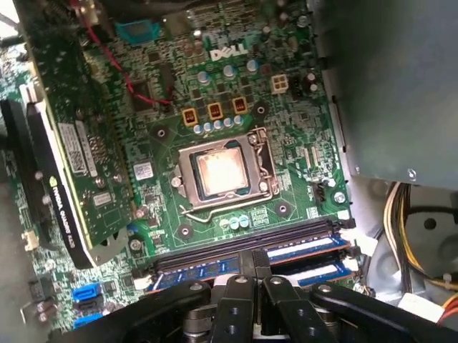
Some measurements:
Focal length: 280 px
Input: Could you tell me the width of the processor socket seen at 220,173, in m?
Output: About 0.051 metres across.
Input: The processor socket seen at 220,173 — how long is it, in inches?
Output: 2.8 inches, roughly.
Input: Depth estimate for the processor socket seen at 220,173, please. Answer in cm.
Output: Maybe 20.5 centimetres.
